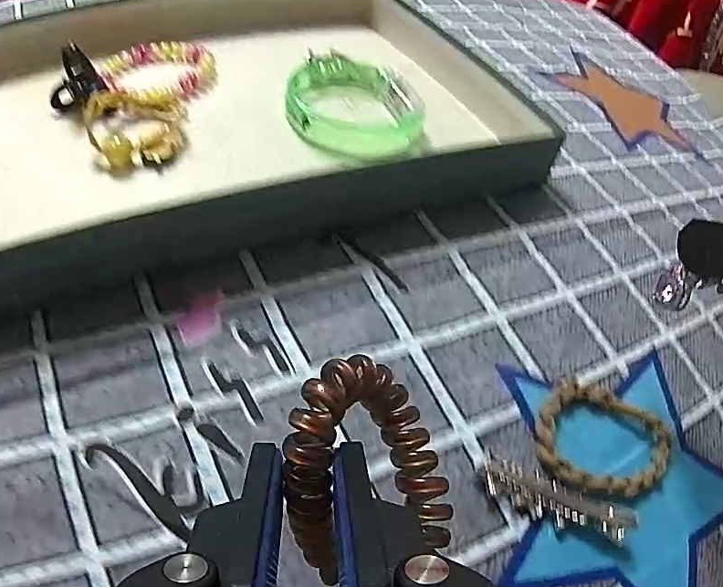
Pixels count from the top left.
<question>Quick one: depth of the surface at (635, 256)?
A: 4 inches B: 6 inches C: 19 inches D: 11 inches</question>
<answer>D</answer>
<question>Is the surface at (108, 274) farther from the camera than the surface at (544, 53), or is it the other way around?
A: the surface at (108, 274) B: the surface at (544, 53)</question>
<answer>B</answer>
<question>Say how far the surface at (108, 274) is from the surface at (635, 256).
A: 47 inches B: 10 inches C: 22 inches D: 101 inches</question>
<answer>B</answer>
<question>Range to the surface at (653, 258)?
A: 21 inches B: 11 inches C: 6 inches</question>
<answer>B</answer>
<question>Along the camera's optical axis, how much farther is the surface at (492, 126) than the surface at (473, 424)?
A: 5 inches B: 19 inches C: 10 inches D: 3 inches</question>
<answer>A</answer>
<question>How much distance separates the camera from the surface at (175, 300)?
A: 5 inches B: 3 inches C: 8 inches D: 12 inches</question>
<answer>C</answer>
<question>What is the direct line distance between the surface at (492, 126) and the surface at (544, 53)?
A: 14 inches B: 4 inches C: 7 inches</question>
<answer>C</answer>
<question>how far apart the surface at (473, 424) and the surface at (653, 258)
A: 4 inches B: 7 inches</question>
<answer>B</answer>
